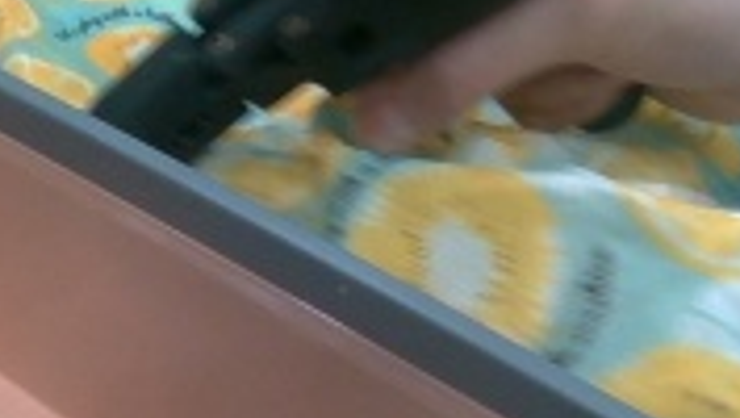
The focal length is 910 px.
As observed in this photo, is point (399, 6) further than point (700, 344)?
No

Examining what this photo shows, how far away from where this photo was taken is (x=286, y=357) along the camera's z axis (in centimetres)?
15.5

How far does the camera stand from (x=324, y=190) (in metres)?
0.277

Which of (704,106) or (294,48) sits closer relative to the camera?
(294,48)

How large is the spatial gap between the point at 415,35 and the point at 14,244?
0.316ft

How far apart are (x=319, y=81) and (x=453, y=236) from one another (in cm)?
7.7

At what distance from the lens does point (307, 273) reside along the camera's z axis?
0.143 meters

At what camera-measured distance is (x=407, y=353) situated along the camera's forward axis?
0.451ft

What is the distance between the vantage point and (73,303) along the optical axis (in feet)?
0.608

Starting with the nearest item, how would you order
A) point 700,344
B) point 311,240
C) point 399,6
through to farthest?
point 311,240 → point 399,6 → point 700,344

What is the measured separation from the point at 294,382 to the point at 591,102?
127mm

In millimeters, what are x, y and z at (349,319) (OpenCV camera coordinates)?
(-3, 17, 141)

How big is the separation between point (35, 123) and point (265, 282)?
0.054 metres

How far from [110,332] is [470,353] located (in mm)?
85

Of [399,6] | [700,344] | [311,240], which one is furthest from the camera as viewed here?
[700,344]

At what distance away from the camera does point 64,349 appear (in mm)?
197

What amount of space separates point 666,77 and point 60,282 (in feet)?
0.493

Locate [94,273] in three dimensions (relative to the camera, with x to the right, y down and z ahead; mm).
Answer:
(-54, 13, 176)

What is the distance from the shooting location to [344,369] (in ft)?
0.485

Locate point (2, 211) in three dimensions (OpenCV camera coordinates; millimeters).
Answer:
(-75, 1, 183)

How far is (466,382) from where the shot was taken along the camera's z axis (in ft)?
0.439

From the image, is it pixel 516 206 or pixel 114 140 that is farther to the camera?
pixel 516 206

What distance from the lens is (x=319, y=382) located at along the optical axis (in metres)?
0.153
